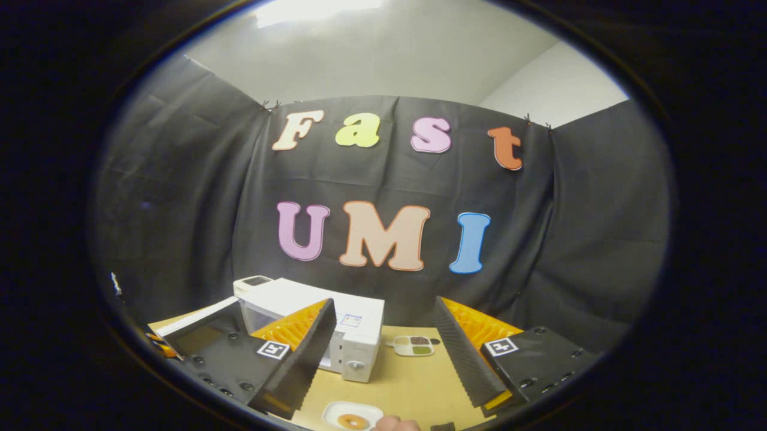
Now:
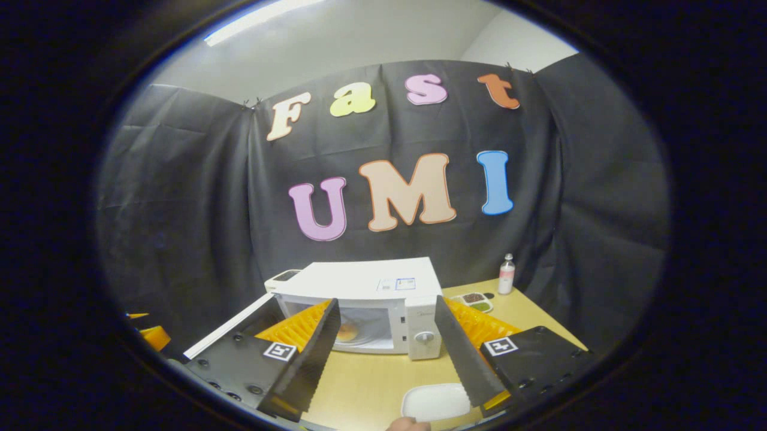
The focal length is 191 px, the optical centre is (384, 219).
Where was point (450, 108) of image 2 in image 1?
[449, 160]
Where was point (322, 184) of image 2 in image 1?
[308, 208]
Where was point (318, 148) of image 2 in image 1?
[314, 171]
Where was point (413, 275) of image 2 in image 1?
[362, 314]
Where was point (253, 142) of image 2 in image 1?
[259, 147]
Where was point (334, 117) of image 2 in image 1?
[337, 145]
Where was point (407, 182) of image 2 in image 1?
[385, 228]
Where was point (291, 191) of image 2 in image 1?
[279, 206]
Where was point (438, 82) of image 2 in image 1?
[446, 130]
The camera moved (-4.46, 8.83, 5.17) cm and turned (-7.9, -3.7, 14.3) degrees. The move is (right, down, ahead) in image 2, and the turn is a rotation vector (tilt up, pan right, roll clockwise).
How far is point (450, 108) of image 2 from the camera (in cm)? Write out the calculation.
In image 1: (449, 160)
Lens distortion: too large to triangulate
Depth ≈ 70.6 cm
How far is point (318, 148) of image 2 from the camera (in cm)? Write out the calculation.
In image 1: (314, 171)
Lens distortion: too large to triangulate
Depth ≈ 79.2 cm
